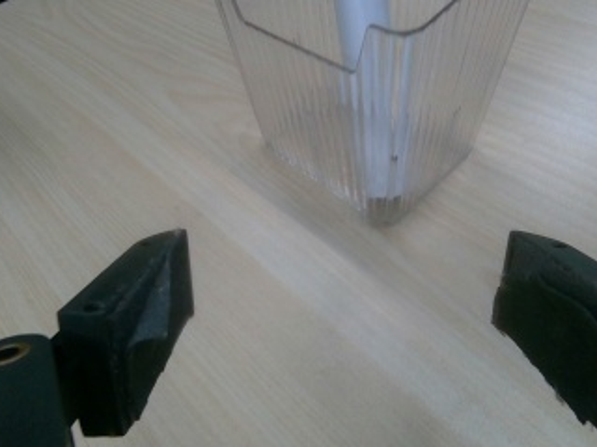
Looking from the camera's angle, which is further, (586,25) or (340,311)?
(586,25)

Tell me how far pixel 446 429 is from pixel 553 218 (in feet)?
0.379

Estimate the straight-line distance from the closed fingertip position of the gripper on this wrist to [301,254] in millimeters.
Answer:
92

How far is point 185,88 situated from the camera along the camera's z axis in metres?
0.295

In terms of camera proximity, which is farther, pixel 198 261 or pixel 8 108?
pixel 8 108

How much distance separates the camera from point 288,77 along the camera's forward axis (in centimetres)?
17.5

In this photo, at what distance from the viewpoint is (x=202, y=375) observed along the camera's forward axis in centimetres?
17.4

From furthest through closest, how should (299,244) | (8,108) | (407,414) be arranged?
(8,108) → (299,244) → (407,414)

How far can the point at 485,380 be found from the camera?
158mm

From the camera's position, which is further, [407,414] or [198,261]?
[198,261]

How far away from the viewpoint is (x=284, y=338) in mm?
179

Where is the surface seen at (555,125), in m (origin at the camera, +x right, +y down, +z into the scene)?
(0.149, -0.057, 0.231)

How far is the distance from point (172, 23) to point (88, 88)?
97mm

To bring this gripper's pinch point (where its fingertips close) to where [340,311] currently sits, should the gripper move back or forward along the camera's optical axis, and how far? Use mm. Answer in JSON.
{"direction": "forward", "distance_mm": 71}

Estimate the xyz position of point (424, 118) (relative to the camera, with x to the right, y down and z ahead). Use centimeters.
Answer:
(4.8, -4.0, 15.4)

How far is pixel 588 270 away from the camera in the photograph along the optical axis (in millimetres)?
74

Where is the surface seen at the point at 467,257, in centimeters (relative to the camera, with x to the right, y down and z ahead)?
(8.0, 1.6, 19.0)

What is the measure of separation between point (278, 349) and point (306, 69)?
0.385ft

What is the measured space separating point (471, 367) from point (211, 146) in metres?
0.189

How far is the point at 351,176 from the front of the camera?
19.2 centimetres

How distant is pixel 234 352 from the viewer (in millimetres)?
178

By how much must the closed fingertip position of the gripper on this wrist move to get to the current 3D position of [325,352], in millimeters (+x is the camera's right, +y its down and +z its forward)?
(0, 49, 61)

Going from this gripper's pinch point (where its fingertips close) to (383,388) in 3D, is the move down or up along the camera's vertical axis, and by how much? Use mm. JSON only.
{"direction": "down", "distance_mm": 60}

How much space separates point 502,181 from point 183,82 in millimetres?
226

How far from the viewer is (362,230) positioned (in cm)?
20.6

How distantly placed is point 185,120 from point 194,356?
0.531ft

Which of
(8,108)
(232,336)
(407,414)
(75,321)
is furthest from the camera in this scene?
(8,108)
